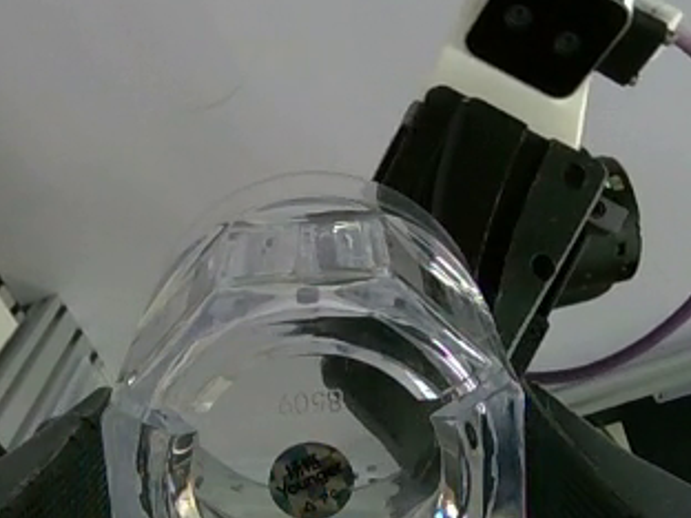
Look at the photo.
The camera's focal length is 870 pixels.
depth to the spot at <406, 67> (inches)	29
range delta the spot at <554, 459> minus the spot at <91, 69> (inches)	-25
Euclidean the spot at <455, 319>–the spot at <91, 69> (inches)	27
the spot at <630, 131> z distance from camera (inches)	30
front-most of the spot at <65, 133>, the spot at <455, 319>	spot at <455, 319>
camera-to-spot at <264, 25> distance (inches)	29
